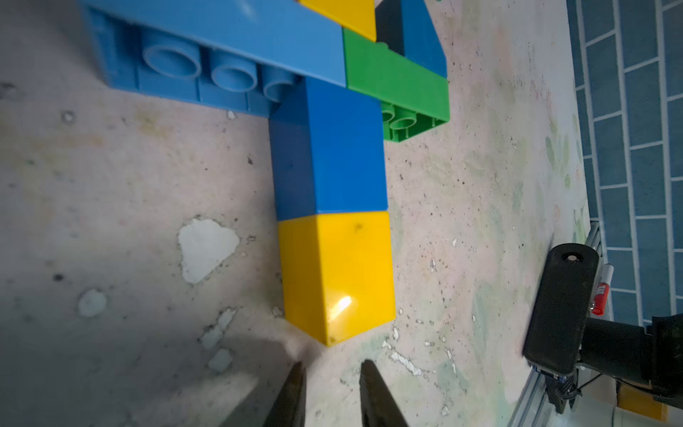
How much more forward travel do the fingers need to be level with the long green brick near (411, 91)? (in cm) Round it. That'd be 5 cm.
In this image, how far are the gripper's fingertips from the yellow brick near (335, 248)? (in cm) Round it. Distance is 5 cm.
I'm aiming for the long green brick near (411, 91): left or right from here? Right, that's it.
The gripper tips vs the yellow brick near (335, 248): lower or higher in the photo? In the photo, the gripper tips appear lower than the yellow brick near (335, 248).
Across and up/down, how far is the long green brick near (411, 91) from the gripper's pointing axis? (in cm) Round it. The gripper should go 3 cm right and 9 cm up.
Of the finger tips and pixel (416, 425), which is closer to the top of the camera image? The finger tips are closer to the top edge than pixel (416, 425).
